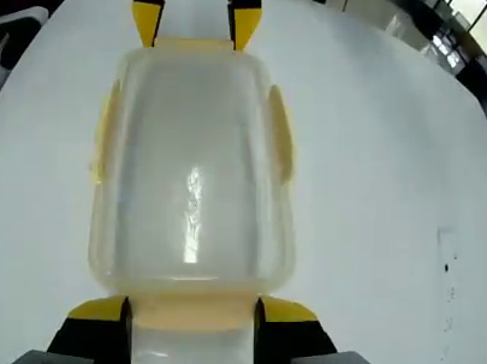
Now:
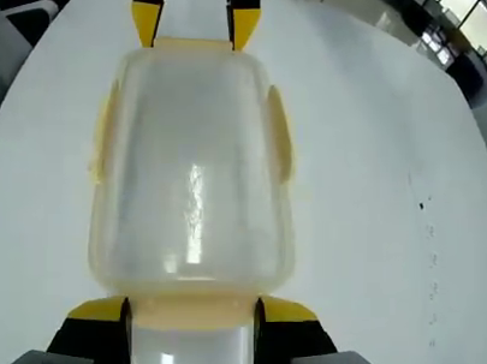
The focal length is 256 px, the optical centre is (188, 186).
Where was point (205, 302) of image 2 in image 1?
moved
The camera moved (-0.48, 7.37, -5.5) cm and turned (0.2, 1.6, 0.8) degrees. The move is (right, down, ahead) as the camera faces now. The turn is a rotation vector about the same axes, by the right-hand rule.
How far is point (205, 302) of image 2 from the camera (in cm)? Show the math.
In image 1: it moved, so can't triangulate
Estimated depth ≈ 11.1 cm
